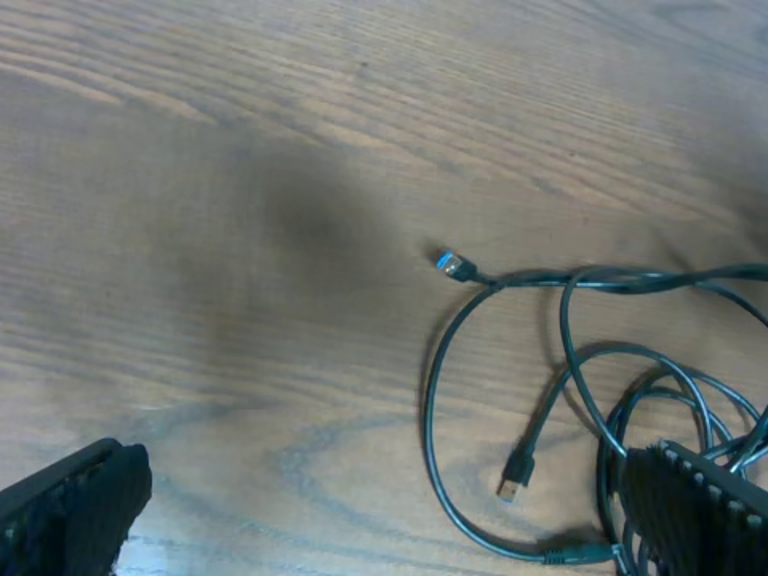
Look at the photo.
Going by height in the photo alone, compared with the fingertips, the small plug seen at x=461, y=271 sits higher.
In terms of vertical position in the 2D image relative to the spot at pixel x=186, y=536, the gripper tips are further up.
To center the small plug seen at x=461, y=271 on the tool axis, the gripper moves 52 millimetres to the right and 81 millimetres down.
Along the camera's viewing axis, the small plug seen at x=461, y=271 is 373 millimetres out.
